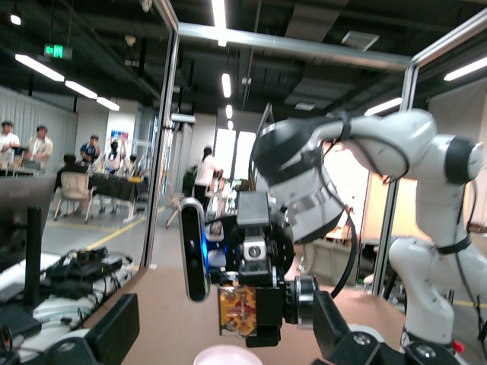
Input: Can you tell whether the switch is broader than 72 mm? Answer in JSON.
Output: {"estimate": false}
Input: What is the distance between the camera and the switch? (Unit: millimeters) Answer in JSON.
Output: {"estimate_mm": 231}
